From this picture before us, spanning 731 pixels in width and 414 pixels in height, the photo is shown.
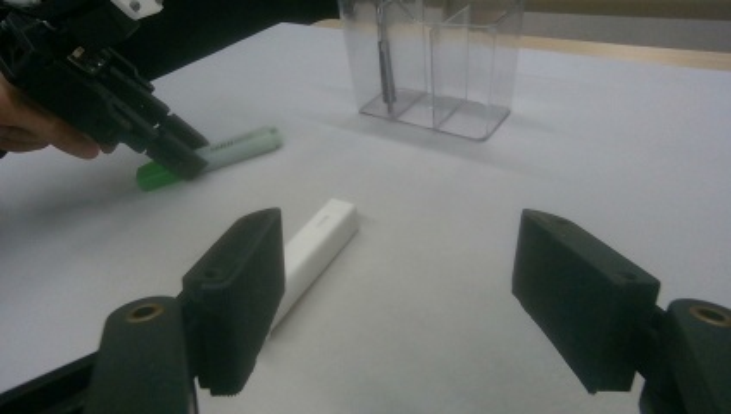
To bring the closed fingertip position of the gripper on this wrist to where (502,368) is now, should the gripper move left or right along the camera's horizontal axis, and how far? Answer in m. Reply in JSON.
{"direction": "right", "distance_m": 0.051}

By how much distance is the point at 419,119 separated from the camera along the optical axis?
0.313m

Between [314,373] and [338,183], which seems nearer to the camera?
[314,373]

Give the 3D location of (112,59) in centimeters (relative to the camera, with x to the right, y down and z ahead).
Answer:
(-19.2, -11.2, 28.3)

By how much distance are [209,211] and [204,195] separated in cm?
2.2

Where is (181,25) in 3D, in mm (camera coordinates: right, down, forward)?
(-383, -382, 780)

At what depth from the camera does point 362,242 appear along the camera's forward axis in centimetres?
22.9

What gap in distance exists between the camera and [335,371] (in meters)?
0.171

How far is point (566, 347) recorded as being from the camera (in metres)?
0.080

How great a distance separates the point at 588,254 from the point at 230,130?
1.141 ft

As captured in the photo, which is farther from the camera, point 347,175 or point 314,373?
point 347,175

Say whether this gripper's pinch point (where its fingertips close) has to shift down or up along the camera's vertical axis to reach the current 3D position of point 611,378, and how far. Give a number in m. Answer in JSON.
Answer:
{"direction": "down", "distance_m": 0.026}

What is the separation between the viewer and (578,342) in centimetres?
7.6

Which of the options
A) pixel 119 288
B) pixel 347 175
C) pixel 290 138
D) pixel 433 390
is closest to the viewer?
pixel 433 390

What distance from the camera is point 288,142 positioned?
1.086 feet

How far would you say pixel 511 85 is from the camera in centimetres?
28.9

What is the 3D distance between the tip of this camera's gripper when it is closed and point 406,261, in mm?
104

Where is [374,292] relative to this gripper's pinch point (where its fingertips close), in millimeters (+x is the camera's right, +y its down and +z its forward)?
(-3, 39, 88)

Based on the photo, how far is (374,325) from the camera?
18.6cm

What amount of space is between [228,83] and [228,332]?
0.447m

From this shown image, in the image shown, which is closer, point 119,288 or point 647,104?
point 119,288

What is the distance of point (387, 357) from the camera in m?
0.172

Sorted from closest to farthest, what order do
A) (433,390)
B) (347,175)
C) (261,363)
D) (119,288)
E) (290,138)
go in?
(433,390)
(261,363)
(119,288)
(347,175)
(290,138)

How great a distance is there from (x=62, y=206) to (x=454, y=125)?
0.324 meters

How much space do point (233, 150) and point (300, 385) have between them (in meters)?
0.209

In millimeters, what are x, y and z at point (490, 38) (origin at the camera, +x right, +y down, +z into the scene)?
(80, -107, 237)

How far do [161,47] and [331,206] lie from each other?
0.735m
